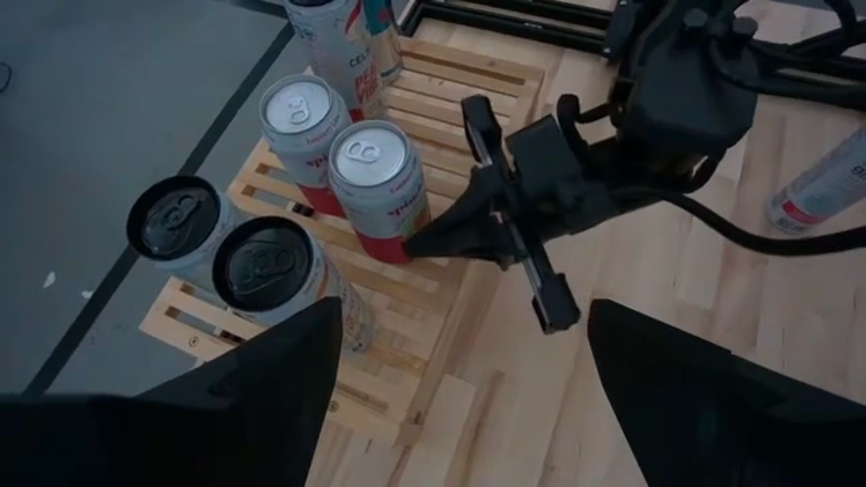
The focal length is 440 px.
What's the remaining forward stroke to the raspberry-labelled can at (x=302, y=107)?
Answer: 9 in
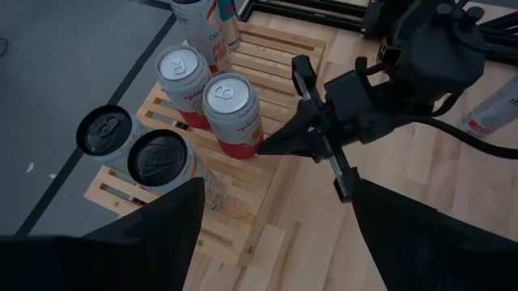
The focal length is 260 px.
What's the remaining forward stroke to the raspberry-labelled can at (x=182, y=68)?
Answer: 9 in
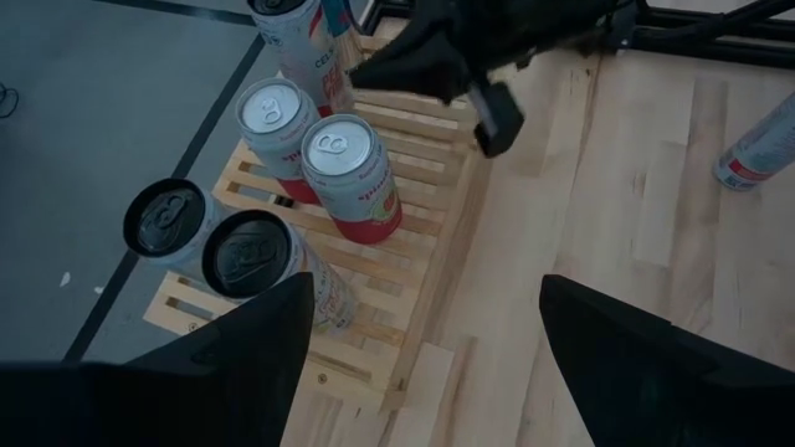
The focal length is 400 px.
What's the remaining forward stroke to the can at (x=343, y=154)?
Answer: 8 in
